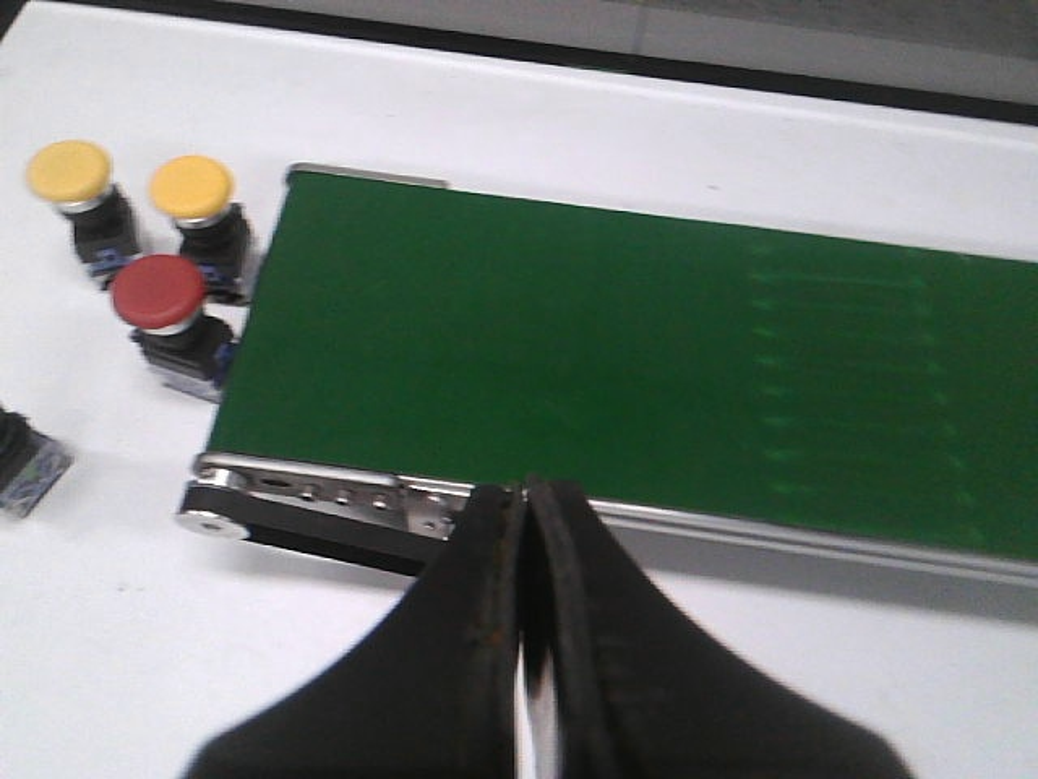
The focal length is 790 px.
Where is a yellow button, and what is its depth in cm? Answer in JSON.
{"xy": [192, 187], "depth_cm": 36.8}
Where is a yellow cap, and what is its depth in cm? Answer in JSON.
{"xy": [70, 171], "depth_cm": 36.9}
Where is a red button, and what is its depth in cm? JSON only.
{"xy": [159, 288], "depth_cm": 33.9}
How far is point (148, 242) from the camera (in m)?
0.440
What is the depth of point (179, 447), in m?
0.381
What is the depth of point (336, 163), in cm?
47.8
